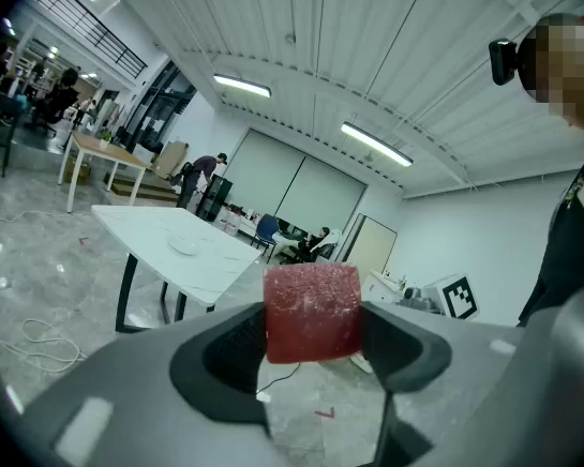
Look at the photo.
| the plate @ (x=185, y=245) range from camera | 0.67 m |
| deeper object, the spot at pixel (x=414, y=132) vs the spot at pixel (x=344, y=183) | the spot at pixel (x=344, y=183) |
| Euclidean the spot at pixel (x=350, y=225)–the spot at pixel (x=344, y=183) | 1.09 m |
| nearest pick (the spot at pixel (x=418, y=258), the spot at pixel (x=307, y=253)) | the spot at pixel (x=418, y=258) |
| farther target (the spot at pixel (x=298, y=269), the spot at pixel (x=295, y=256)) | the spot at pixel (x=295, y=256) |
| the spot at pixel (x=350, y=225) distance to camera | 3.78 m |
